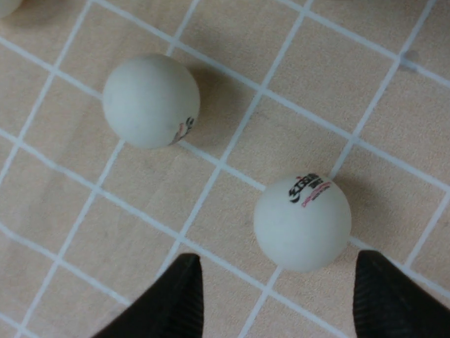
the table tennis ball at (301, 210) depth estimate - 17 centimetres
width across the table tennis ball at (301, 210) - 4 centimetres
